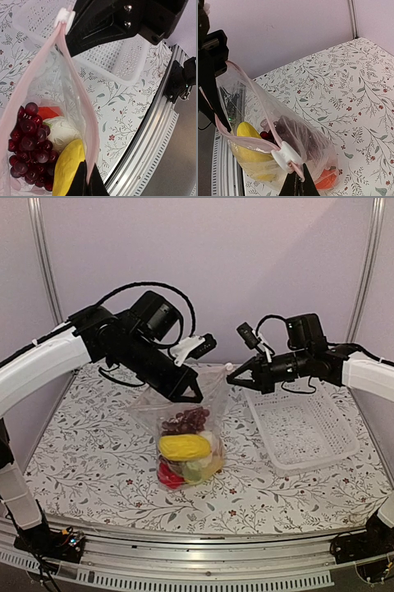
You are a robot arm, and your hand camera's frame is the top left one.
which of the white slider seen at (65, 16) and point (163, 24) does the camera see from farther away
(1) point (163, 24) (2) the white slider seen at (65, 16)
1
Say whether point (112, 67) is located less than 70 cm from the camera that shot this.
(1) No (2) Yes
2
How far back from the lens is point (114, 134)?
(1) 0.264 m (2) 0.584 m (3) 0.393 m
3
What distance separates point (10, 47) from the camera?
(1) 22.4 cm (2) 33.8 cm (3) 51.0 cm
2
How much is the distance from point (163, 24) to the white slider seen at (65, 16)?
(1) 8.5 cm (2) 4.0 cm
1
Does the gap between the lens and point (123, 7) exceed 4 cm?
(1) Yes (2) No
1
